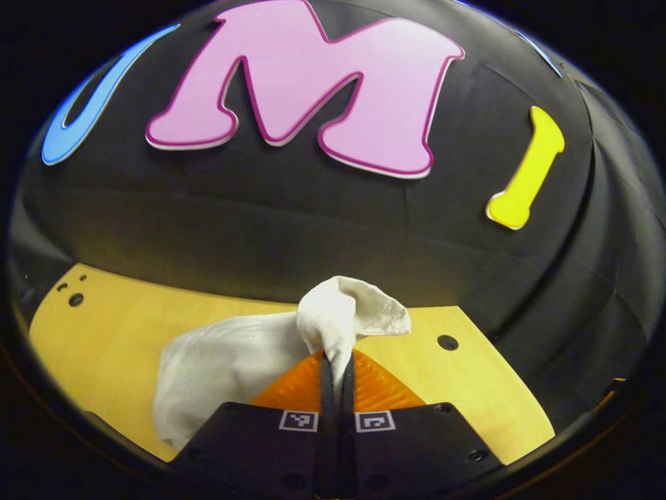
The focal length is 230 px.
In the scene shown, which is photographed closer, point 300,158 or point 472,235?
point 300,158

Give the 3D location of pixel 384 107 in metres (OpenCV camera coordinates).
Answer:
(0.054, -0.174, 0.188)

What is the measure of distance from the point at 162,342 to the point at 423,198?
0.49 metres

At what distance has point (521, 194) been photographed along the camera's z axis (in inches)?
10.49

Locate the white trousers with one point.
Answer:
[229,375]

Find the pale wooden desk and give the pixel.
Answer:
[103,333]

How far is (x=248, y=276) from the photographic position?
0.36 m

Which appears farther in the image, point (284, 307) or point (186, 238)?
point (284, 307)

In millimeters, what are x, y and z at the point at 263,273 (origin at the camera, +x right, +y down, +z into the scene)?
(-116, 45, 354)

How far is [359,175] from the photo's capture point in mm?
246

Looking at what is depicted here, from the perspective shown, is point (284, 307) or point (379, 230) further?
point (284, 307)

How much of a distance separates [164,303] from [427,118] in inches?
22.36

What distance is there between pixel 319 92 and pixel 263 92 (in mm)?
58

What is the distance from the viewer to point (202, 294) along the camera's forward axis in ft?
1.34

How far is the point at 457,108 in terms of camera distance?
186 mm

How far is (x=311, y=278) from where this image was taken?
36.7 centimetres

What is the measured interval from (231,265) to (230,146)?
0.699 ft

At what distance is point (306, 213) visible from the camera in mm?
276

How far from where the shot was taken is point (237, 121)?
7.24 inches
